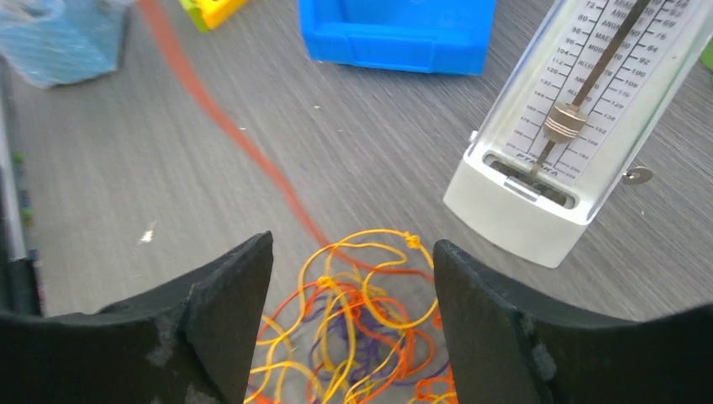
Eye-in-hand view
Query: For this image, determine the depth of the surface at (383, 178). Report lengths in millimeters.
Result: 300 millimeters.
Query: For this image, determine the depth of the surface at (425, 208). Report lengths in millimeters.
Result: 284 millimeters.
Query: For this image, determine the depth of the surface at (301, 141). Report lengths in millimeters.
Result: 327 millimeters.
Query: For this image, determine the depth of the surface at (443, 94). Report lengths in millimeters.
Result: 323 millimeters.
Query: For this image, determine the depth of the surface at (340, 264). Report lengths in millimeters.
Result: 277 millimeters.
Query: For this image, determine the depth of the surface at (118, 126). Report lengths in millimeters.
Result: 371 millimeters.
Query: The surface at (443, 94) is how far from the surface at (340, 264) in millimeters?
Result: 175 millimeters.
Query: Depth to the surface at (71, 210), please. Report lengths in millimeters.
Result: 339 millimeters.
